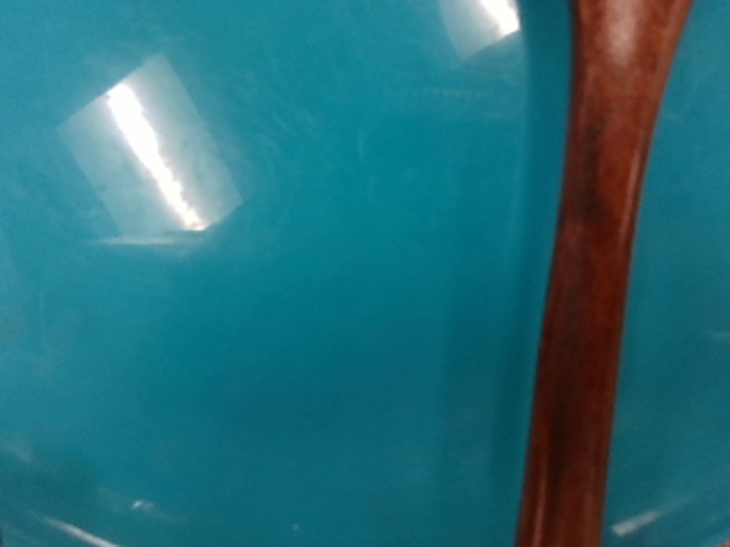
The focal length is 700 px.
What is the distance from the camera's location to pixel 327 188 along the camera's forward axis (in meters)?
0.087

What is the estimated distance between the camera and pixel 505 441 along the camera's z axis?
8.9cm

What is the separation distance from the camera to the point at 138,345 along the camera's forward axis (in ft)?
0.296

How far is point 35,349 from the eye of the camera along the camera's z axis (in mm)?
91

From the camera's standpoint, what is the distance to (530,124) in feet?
0.279

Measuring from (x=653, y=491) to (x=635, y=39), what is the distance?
0.054 meters

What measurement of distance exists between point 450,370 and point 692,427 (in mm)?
31

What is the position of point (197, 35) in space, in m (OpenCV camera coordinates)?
(-0.022, -0.029, 0.086)

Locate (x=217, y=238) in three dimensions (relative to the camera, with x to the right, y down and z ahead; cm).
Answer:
(-2.0, -0.4, 8.8)

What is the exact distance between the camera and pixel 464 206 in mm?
86

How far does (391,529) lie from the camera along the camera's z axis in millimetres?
91

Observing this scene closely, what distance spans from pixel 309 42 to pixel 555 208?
0.036 meters

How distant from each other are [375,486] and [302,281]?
0.028 m

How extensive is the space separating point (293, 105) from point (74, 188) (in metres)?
0.030

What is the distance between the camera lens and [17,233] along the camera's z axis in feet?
0.294

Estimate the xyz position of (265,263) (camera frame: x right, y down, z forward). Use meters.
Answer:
(-0.014, -0.001, 0.088)

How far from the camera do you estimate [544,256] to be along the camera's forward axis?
86mm
